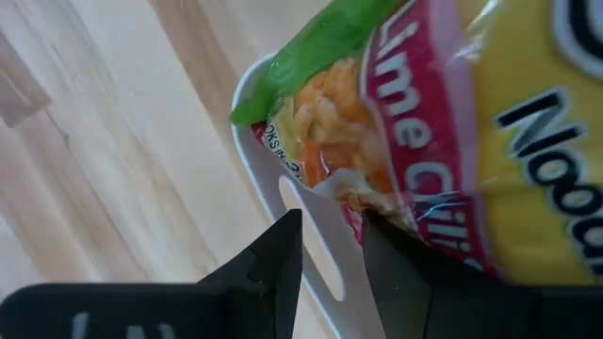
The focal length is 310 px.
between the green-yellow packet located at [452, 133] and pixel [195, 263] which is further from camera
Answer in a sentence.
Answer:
It would be pixel [195, 263].
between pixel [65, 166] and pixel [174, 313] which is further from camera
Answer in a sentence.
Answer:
It would be pixel [65, 166].
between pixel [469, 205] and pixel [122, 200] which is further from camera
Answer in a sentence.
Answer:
It would be pixel [122, 200].
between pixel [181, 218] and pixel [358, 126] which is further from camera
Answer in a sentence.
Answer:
It would be pixel [181, 218].
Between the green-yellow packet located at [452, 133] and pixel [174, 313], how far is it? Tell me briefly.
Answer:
Estimated: 5.4 cm.
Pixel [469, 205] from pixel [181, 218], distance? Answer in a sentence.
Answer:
My estimate is 17.9 cm.
